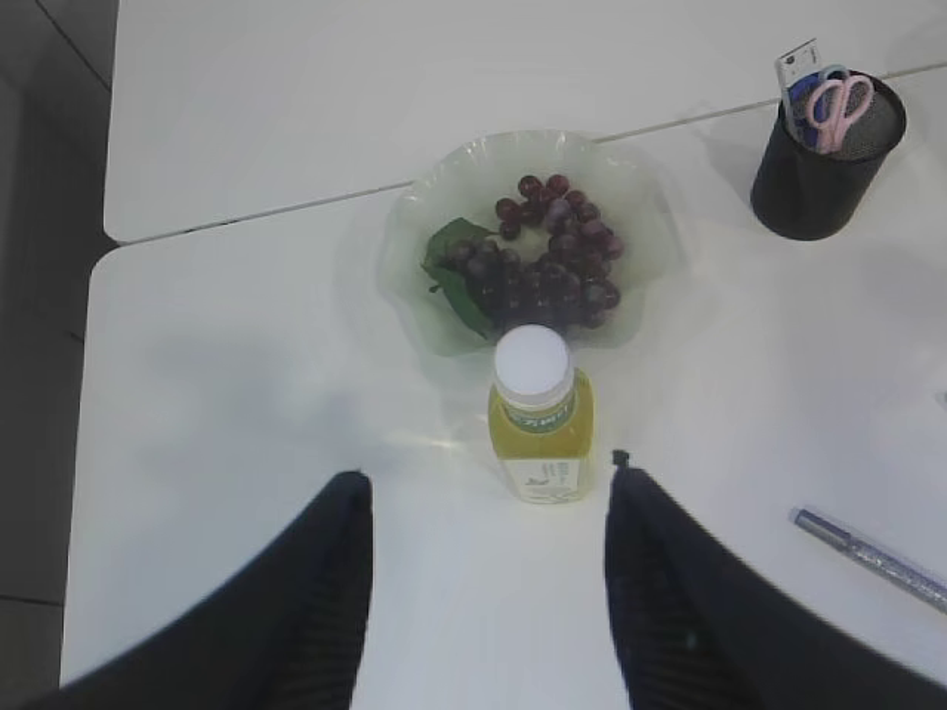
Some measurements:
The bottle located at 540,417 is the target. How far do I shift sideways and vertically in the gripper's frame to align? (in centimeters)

Right by 3.0 cm, down by 10.4 cm.

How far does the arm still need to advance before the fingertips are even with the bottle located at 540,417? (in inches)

About 9.3 in.

